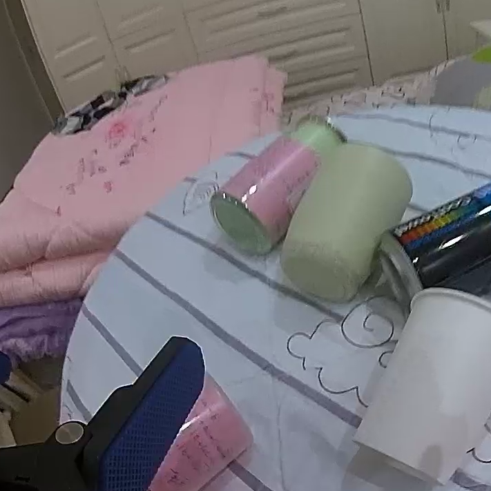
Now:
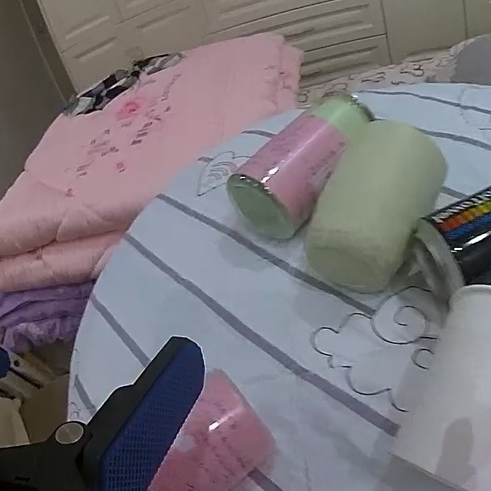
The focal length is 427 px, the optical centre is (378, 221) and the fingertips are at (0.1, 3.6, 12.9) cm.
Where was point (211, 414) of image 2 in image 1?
[198, 411]
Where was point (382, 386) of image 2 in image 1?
[350, 385]
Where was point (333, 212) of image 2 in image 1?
[307, 227]
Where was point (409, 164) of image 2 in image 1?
[377, 183]
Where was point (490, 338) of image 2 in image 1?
[446, 339]
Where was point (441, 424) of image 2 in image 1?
[402, 419]
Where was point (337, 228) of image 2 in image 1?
[310, 242]
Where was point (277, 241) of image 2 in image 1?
[256, 255]
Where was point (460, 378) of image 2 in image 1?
[418, 377]
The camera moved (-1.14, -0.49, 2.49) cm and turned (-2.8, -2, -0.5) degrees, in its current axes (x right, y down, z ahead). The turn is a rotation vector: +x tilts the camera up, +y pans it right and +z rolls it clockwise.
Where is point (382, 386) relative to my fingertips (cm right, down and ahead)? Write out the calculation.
Match in image 1: (350, 385)
Lens distortion: small
Without the rotation = (350, 385) rotated by (2.8, 2, 0.5) degrees = (364, 361)
Disparity in y = 361 - 386 = -25 px
Pixels from centre = 361 - 221 = 140 px
Depth = (focal length * move down - pixels from centre * move ahead) / disparity = (427 * (-0.49) - 140 * 2.49) / (-25) = (-209.23 - 348.6) / (-25) = -557.83 / (-25) = 22.3 cm
Right of the camera ≈ 0.2 cm
Down from the camera ≈ 9.1 cm
Offset = (right, down, depth) - fingertips = (0.2, 9.1, 22.3) - (0.1, 3.6, 12.9) = (0.1, 5.5, 9.4) cm
Would the fingertips close on that exact spot? no
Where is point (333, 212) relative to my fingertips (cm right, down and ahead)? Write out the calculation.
Match in image 1: (307, 227)
Lens distortion: too large to triangulate
Depth ≈ 26.6 cm
Right of the camera = (x - centre x) * depth / focal length = (333 - 378) * 26.6 / 427 = -2.8 cm
Down from the camera = (y - centre y) * depth / focal length = (212 - 221) * 26.6 / 427 = -0.6 cm
Offset = (right, down, depth) - fingertips = (-2.8, -0.6, 26.6) - (0.1, 3.6, 12.9) = (-2.9, -4.2, 13.7) cm
Would the fingertips close on that exact spot? no
